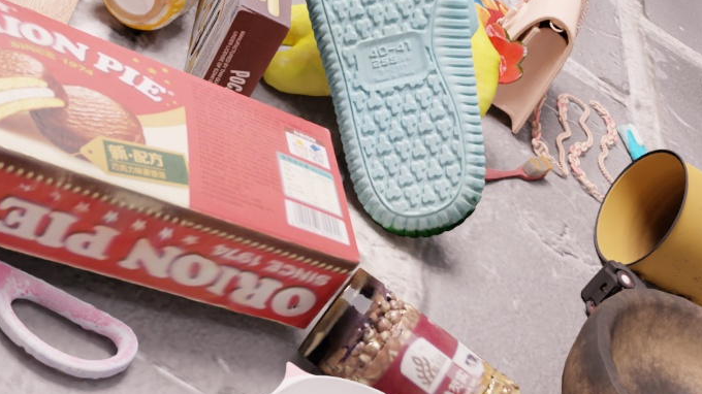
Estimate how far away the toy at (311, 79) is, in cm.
72.8
